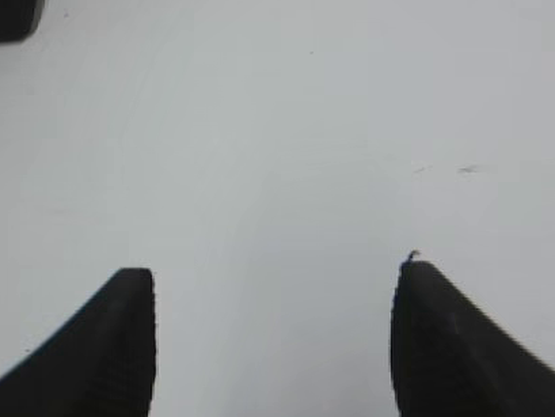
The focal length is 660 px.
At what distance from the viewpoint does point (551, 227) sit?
1.234ft

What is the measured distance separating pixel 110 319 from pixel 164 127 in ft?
1.011

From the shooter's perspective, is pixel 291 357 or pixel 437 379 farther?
pixel 291 357

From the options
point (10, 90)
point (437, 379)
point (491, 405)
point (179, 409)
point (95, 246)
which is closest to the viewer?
point (491, 405)

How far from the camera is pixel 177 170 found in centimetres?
38.0

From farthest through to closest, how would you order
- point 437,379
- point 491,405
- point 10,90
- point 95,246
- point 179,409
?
1. point 10,90
2. point 95,246
3. point 179,409
4. point 437,379
5. point 491,405

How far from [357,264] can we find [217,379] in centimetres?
9.5

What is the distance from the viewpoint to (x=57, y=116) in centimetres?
39.4

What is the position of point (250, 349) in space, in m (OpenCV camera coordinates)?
(-0.013, 0.069, 0.332)

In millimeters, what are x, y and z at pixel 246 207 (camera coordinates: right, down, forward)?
(-17, -1, 371)

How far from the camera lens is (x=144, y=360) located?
4.34 inches

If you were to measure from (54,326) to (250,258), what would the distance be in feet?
0.336

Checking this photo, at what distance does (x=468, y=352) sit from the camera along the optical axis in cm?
9.0

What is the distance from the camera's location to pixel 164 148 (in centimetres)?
38.7

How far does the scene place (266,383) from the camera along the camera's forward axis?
1.064ft

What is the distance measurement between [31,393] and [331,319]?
10.68 inches

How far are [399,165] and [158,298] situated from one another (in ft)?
0.520

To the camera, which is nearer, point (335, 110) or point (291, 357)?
point (291, 357)

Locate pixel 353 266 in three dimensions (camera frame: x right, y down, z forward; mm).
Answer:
(41, 31, 357)

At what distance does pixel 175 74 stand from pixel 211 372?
0.618 feet

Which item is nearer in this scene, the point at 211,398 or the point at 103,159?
the point at 211,398

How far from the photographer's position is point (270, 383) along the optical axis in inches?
12.78

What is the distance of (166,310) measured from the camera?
34.0cm
